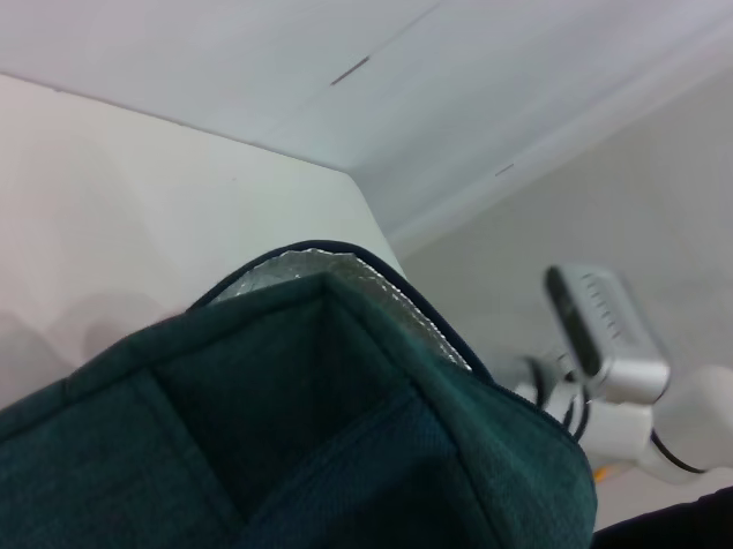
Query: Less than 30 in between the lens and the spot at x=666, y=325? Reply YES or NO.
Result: NO
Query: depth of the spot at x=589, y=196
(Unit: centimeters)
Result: 142.1 cm
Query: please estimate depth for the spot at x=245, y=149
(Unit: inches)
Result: 26.9 in
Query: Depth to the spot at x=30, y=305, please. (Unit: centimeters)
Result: 36.5 cm
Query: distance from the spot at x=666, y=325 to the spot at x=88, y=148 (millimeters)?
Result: 1259 mm
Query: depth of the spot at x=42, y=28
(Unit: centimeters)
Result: 40.9 cm
